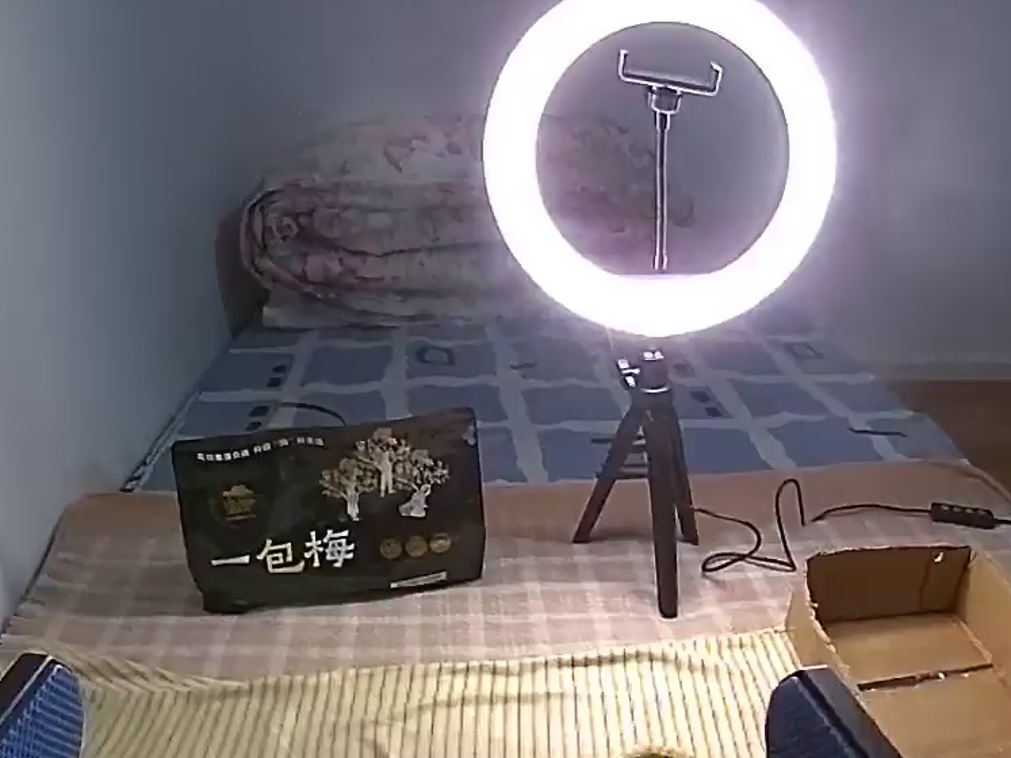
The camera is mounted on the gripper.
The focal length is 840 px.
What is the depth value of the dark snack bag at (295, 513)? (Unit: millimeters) 642 mm from the camera.
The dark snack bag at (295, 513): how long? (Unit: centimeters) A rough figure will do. It comes to about 24 cm.
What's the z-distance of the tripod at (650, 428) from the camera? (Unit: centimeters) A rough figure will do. The camera is 63 cm from the tripod at (650, 428).
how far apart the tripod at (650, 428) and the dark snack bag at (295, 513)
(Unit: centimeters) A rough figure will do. Estimated: 28 cm.
